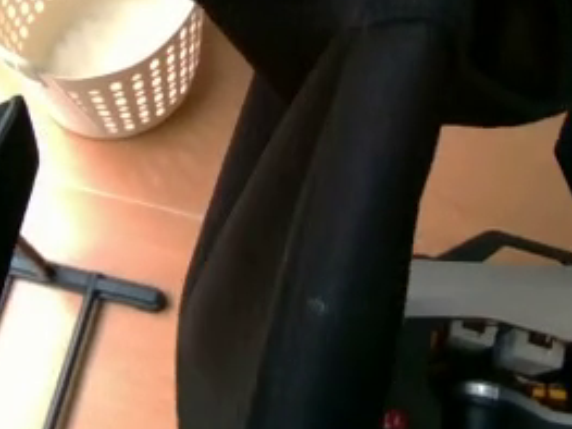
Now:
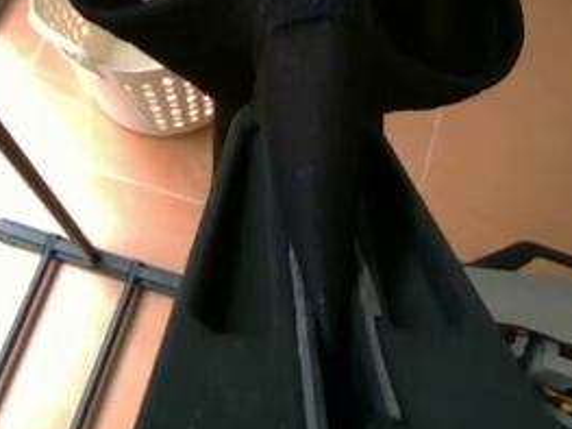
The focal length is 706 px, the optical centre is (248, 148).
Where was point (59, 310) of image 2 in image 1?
[15, 329]
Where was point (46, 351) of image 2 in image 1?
[4, 372]
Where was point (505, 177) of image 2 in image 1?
[464, 161]
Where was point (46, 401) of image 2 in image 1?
[7, 424]
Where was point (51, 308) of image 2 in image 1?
[5, 327]
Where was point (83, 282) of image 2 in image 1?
[42, 298]
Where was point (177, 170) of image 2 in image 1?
[131, 174]
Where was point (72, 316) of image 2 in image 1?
[29, 333]
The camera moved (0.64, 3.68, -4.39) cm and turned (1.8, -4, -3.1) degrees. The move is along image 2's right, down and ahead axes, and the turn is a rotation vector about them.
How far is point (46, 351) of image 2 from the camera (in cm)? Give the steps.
In image 1: (4, 372)
Lens distortion: small
With the camera's turn undone = (4, 372) rotated by (-1.8, 4, 3.1) degrees = (44, 379)
Parallax in y = 379 - 351 = 28 px
Pixels from centre = 379 - 148 = 231 px
Depth = (focal length * move down - pixels from centre * move ahead) / parallax = (706 * 3.68 - 231 * (-4.39)) / 28 = (2598.08 - (-1014.09)) / 28 = 3612.17 / 28 = 129.0 cm
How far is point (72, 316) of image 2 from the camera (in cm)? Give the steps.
In image 1: (29, 333)
Lens distortion: small
With the camera's turn undone = (29, 333) rotated by (-1.8, 4, 3.1) degrees = (70, 342)
Parallax in y = 342 - 316 = 26 px
Pixels from centre = 342 - 148 = 194 px
Depth = (focal length * move down - pixels from centre * move ahead) / parallax = (706 * 3.68 - 194 * (-4.39)) / 26 = (2598.08 - (-851.66)) / 26 = 3449.74 / 26 = 132.7 cm
